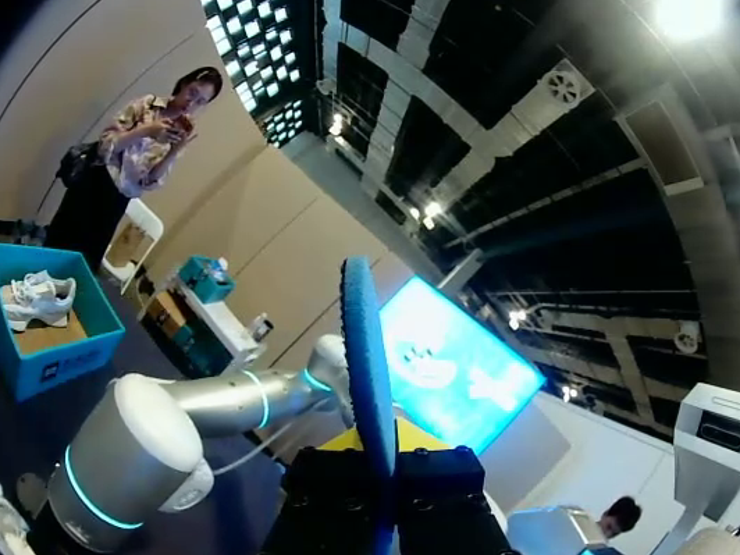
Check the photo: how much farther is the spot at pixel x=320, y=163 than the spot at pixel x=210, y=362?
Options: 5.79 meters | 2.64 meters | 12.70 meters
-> 5.79 meters
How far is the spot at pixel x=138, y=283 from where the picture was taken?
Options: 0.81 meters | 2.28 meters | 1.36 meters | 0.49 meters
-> 2.28 meters
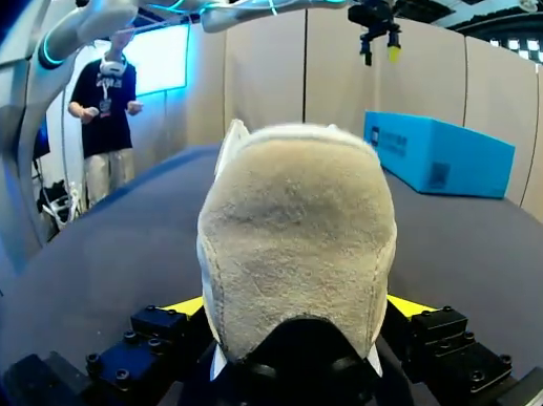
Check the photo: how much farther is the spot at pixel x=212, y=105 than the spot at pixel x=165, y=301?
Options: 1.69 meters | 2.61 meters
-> 1.69 meters
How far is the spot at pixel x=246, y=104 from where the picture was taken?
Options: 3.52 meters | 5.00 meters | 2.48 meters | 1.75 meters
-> 1.75 meters
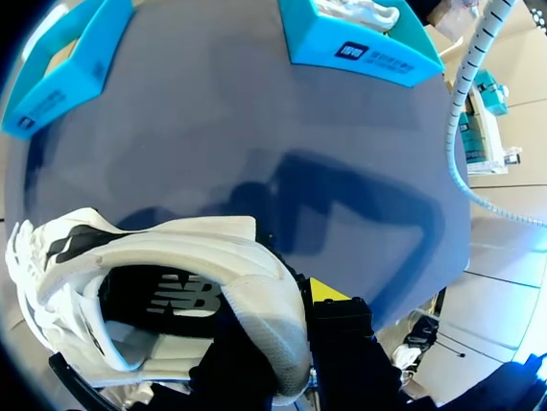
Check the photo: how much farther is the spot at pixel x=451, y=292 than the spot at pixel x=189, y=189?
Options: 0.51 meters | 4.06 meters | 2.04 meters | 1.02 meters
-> 1.02 meters
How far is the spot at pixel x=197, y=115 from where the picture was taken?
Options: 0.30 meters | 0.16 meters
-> 0.30 meters
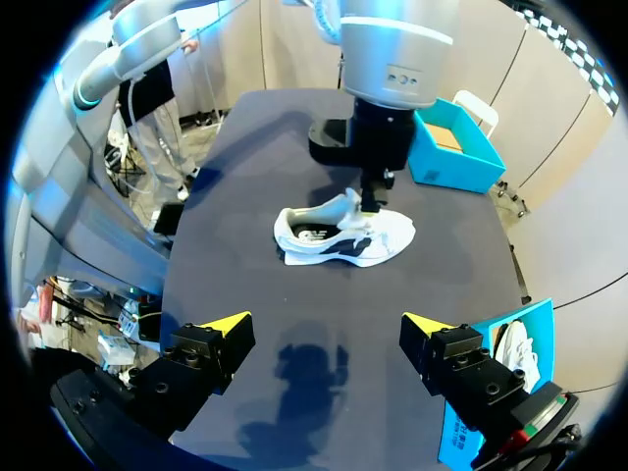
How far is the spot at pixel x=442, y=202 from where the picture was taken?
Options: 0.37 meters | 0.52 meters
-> 0.52 meters
